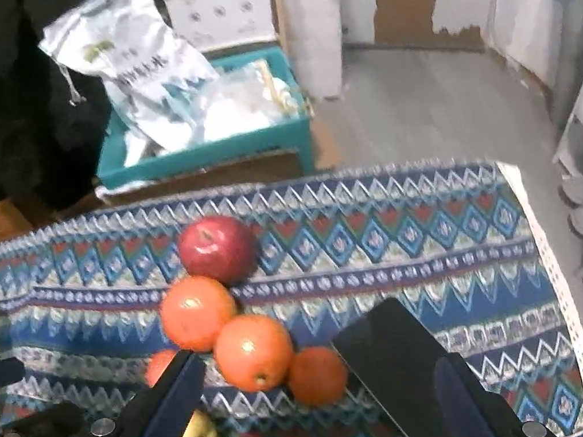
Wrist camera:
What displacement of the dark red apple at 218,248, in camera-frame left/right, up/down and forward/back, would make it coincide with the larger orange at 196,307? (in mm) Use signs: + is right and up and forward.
(-12, -49, -28)
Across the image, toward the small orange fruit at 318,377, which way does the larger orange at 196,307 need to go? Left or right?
right
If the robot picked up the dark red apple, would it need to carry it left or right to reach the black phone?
right
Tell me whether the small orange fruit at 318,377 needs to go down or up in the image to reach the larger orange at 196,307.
up
